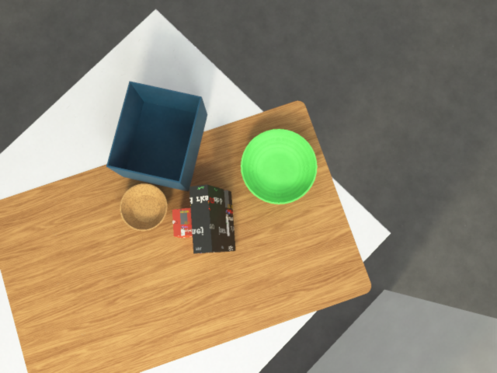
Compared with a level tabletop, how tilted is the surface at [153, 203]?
1 degree
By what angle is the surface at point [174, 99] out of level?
90 degrees
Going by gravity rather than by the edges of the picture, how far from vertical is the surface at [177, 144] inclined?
90 degrees
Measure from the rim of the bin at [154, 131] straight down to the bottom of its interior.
4 inches
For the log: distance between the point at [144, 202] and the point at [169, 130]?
6 inches
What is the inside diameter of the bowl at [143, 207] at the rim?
3 inches
